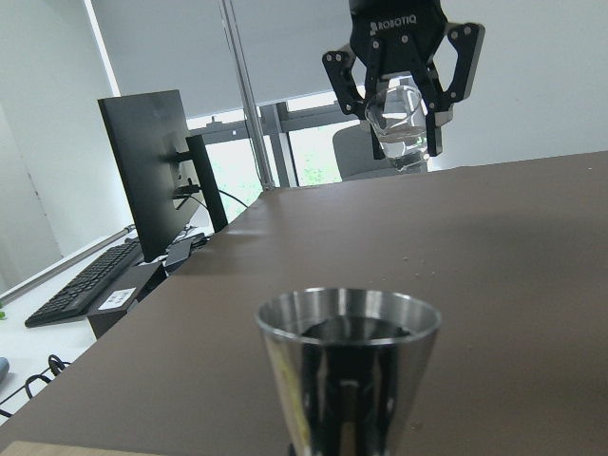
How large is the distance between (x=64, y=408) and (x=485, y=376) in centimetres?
48.8

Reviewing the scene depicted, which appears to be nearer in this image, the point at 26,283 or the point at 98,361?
the point at 98,361

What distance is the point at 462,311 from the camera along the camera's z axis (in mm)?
571

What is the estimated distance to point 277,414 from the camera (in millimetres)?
456

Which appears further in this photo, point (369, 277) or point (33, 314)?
point (33, 314)

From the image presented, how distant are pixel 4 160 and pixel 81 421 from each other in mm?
2001

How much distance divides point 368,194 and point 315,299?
1.034 metres

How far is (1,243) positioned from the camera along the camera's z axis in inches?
86.80

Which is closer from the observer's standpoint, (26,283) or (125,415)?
(125,415)

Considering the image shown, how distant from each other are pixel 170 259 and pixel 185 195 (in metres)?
0.167

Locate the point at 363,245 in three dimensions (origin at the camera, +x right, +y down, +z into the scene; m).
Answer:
(0.111, 0.028, 0.836)

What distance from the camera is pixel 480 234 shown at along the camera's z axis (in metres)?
0.782

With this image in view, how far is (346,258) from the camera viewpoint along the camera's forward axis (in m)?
0.790

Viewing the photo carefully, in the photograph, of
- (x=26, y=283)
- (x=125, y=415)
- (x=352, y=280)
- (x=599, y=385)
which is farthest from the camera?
(x=26, y=283)

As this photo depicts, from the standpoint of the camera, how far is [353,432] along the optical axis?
0.349 ft

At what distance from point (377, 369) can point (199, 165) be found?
40.49 inches

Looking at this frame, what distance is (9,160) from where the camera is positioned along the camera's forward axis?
2.051 meters

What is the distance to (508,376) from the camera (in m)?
0.445

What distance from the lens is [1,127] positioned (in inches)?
78.70

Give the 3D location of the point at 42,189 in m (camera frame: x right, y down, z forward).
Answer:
(-1.266, -0.198, 2.129)

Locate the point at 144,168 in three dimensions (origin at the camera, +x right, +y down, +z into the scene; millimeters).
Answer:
(-327, -127, 904)

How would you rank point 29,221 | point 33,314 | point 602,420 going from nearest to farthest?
point 602,420
point 33,314
point 29,221

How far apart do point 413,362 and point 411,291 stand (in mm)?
554
